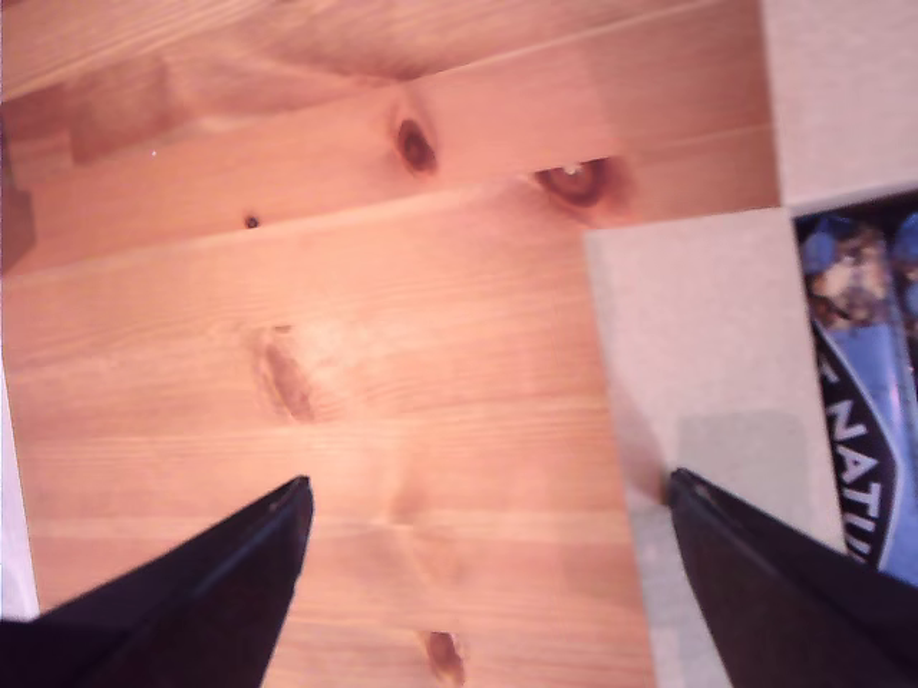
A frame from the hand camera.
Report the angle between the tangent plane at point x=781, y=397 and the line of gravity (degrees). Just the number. 57
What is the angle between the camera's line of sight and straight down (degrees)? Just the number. 23
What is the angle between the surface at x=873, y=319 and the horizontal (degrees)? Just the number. 3
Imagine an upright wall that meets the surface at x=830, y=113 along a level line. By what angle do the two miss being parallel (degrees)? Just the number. 61
